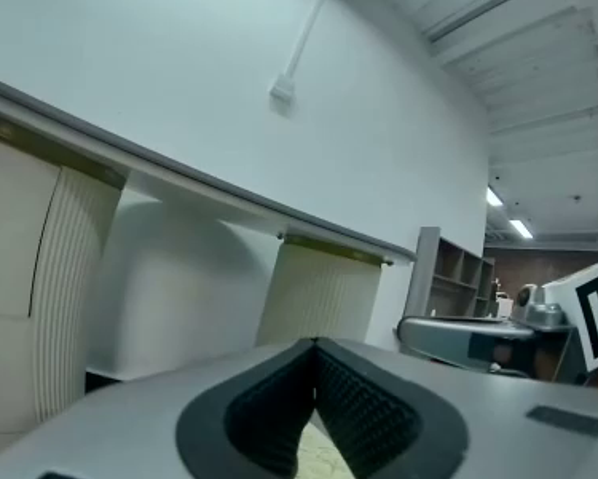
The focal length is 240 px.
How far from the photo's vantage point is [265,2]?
0.84 meters

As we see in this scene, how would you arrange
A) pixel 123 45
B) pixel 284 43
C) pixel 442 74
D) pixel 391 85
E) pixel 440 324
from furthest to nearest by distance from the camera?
pixel 442 74
pixel 391 85
pixel 284 43
pixel 123 45
pixel 440 324

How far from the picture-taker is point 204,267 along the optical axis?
0.82 meters

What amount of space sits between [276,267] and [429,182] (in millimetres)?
1233

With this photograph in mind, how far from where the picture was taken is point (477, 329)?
133 millimetres

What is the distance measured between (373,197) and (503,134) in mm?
2466

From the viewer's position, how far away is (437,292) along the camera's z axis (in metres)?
1.37

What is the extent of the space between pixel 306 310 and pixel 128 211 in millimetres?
646

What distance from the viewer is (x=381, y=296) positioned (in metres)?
1.22

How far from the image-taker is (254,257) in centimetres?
89.5

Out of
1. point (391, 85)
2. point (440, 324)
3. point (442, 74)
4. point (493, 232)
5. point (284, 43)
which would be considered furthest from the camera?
point (493, 232)

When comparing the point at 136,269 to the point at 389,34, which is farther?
the point at 389,34

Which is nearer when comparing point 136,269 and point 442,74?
point 136,269

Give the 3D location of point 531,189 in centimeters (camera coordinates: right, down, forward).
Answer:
(376.7, -76.2, 287.3)

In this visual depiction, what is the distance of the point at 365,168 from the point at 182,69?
0.91m

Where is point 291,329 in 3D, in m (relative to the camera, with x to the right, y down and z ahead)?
(-0.019, 0.203, 0.528)

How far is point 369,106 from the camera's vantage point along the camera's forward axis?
1122 millimetres

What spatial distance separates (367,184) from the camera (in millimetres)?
1128

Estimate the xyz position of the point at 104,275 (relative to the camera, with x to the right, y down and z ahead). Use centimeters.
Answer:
(-63.0, 12.4, 67.0)

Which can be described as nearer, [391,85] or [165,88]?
[165,88]

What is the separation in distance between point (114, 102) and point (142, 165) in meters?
0.68

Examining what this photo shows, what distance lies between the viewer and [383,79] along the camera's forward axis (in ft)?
3.84

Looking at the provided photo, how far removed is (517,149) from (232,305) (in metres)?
3.56
